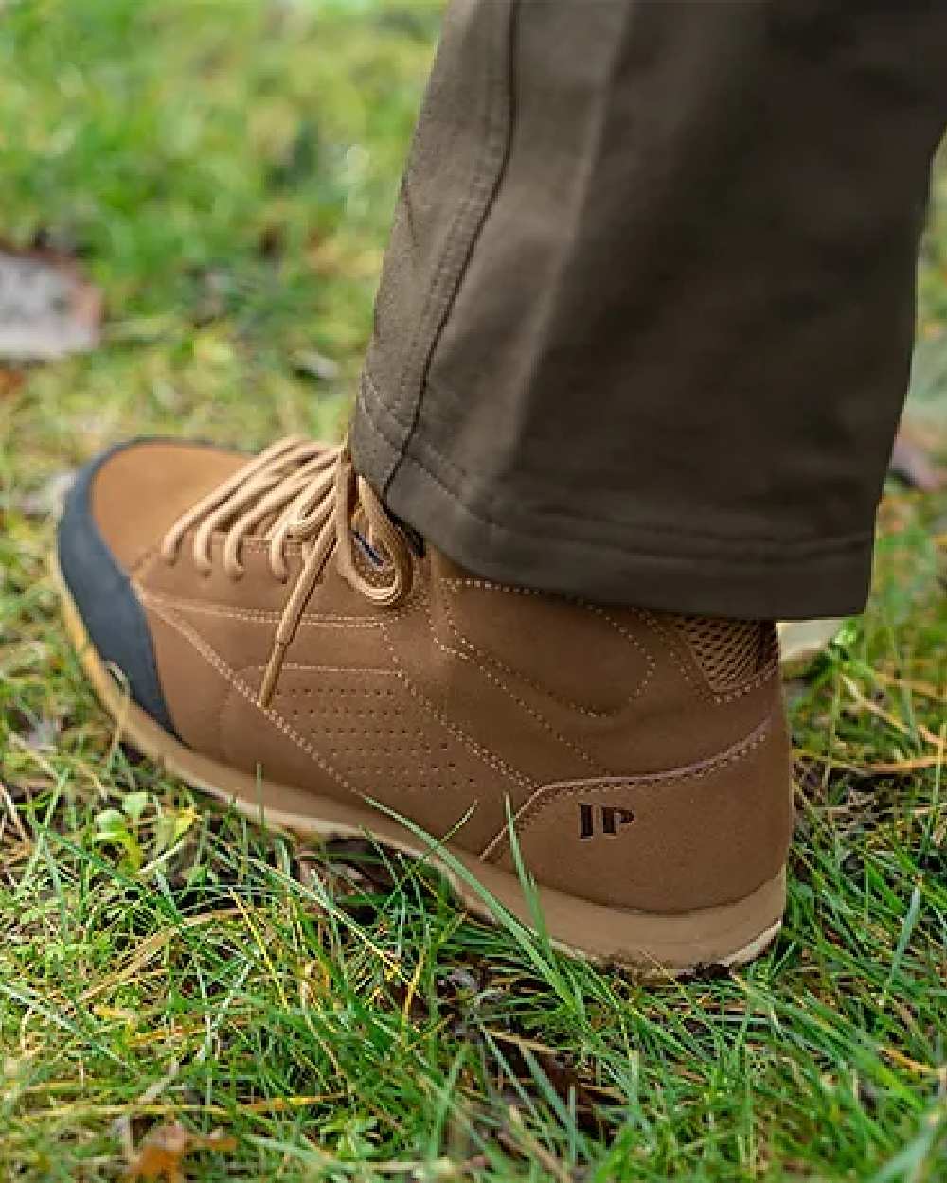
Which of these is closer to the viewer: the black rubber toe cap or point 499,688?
Point 499,688
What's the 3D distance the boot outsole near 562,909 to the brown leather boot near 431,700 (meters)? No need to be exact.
Approximately 0.08m
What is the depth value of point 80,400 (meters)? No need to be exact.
Approximately 1.12m
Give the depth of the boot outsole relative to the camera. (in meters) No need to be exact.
Approximately 0.74m
